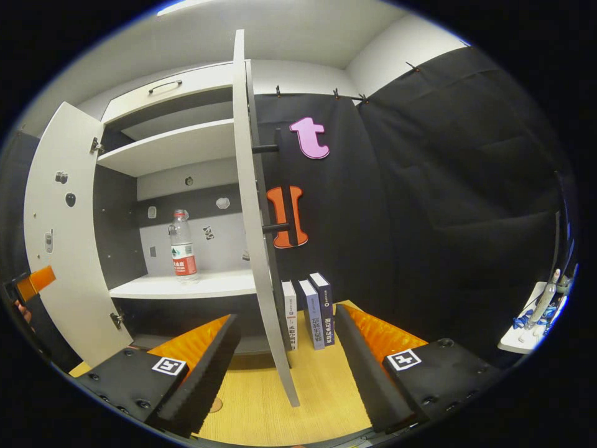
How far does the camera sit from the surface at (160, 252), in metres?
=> It's about 0.657 metres away.
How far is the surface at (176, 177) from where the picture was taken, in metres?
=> The surface at (176, 177) sits about 0.672 metres away.
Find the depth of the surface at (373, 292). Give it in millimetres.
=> Roughly 1031 millimetres.
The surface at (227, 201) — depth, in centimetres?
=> It's 72.3 centimetres away.
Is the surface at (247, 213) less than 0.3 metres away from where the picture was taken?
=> yes
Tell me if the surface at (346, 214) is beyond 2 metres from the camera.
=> no
